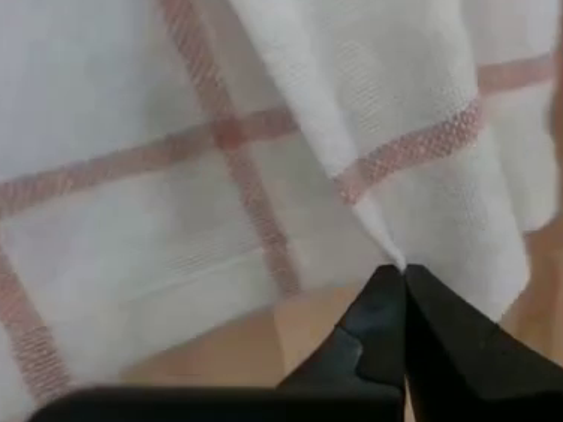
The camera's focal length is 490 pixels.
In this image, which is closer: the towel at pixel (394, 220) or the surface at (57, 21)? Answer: The surface at (57, 21).
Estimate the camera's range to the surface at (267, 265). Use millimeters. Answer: Approximately 132 mm.
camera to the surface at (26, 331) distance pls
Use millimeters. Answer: Approximately 125 mm.
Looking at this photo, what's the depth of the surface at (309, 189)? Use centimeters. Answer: Approximately 12.6 cm.
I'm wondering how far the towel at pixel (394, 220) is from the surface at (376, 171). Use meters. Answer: Approximately 0.014 m.
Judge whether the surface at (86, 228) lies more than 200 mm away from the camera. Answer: No.
